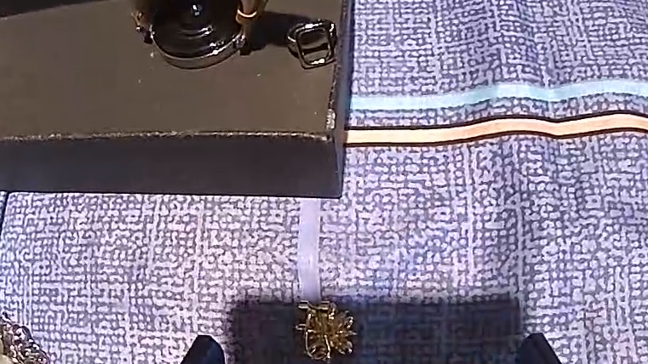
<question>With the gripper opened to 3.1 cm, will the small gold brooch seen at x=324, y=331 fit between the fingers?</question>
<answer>Yes</answer>
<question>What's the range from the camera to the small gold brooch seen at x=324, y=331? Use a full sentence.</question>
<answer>The photo places the small gold brooch seen at x=324, y=331 at a depth of 15.8 cm.</answer>
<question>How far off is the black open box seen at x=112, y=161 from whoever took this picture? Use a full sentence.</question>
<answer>The photo places the black open box seen at x=112, y=161 at a depth of 14.9 cm.</answer>
